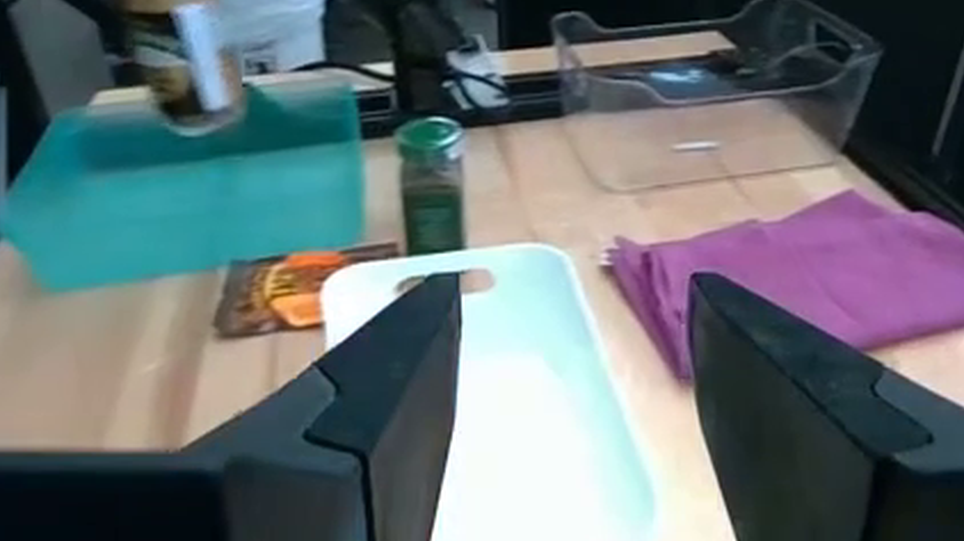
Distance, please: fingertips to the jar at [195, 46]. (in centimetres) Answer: About 40.4 cm from the jar at [195, 46].
